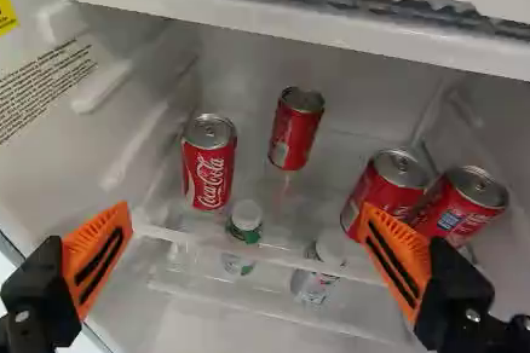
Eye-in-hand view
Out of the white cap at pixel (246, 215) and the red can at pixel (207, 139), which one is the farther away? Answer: white cap
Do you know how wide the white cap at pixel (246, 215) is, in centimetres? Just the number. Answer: 4.0
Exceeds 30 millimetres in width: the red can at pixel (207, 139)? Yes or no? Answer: Yes
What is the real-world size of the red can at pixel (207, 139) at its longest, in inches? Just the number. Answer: 4.3
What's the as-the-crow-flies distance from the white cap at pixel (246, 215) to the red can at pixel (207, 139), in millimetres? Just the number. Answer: 144
